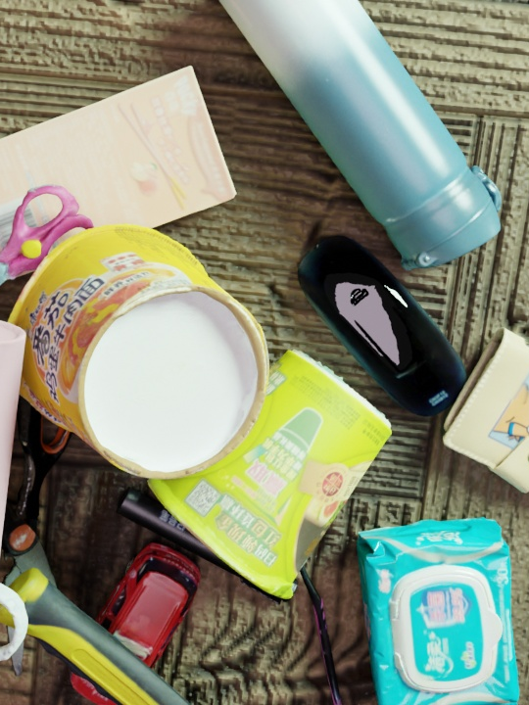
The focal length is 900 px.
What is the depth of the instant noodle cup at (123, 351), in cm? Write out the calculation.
Opposite edges: (31, 275), (251, 430)
Physical span across the view ≈ 15.5 cm
Span in the image = √((251 - 31)² + (430 - 275)²) = 269 px
Distance = focal length × physical span / span in the image = 900 × 15.5 / 269 = 51.9 cm
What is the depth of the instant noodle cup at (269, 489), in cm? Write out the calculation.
Opposite edges: (355, 390), (212, 550)
Physical span across the view ≈ 13.2 cm
Span in the image = √((355 - 212)² + (550 - 390)²) = 215 px
Distance = focal length × physical span / span in the image = 900 × 13.2 / 215 = 55.3 cm
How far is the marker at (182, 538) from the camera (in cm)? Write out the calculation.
Opposite edges: (116, 508), (281, 599)
Physical span across the view ≈ 12.7 cm
Span in the image = √((281 - 116)² + (599 - 508)²) = 188 px
Distance = focal length × physical span / span in the image = 900 × 12.7 / 188 = 60.8 cm
